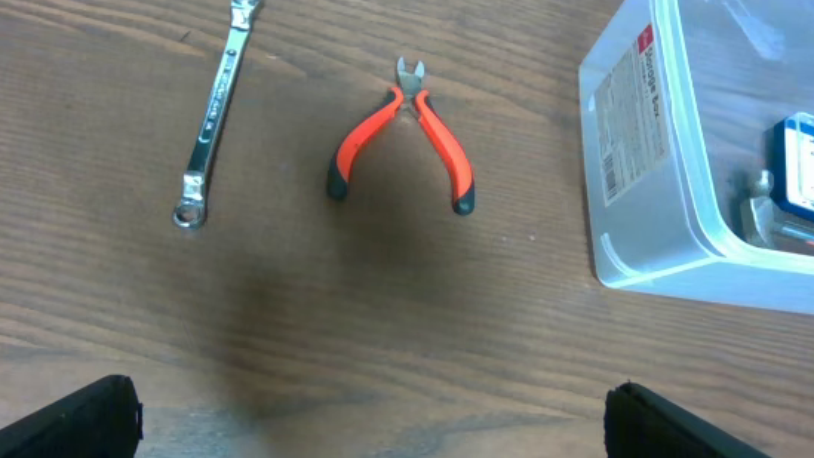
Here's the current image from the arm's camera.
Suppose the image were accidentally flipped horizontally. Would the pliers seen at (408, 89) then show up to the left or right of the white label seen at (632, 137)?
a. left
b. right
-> b
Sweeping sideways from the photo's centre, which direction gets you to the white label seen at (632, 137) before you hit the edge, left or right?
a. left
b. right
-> b
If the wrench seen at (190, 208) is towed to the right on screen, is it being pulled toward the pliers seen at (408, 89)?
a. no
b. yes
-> b
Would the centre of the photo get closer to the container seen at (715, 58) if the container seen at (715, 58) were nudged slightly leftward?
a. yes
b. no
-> a
